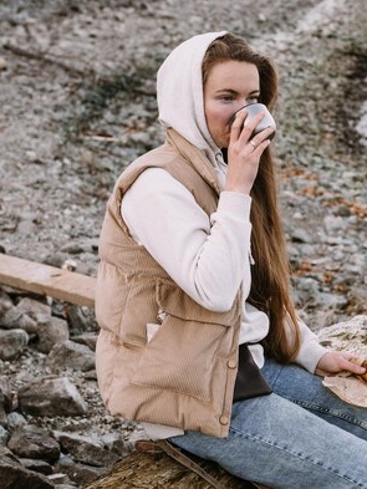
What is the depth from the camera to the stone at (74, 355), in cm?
619.1
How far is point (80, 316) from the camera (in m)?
6.84
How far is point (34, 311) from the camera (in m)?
6.75
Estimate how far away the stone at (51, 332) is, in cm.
644.5
